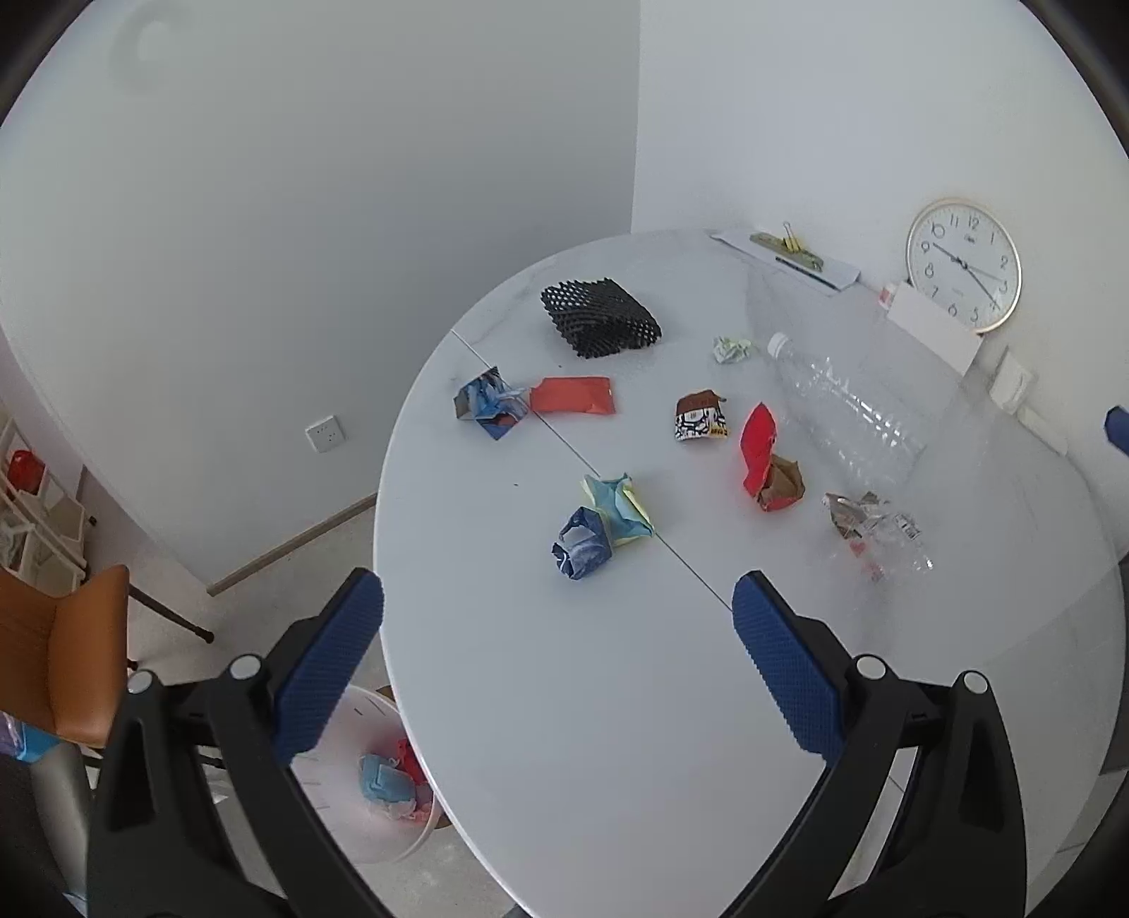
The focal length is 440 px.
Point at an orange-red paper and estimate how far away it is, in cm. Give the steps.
Position in the image: (558, 393)
Edges: (530, 395), (611, 395)
Apparent span = 611 - 530 = 81 px
True span: about 8.3 cm
Distance from the camera = focal length * true span / apparent span = 440 * 8.3 / 81 = 45.1 cm
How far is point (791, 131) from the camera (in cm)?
63.8
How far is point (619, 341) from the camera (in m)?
0.494
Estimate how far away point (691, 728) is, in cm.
23.8
